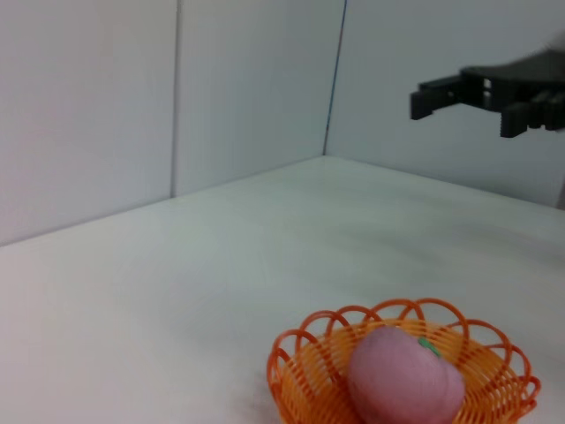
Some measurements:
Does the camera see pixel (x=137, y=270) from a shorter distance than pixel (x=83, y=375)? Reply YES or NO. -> NO
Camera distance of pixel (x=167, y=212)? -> 663 mm
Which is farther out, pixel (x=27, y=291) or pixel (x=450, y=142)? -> pixel (x=450, y=142)
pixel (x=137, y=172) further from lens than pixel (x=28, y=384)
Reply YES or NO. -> YES
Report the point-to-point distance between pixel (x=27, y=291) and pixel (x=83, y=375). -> 123 mm
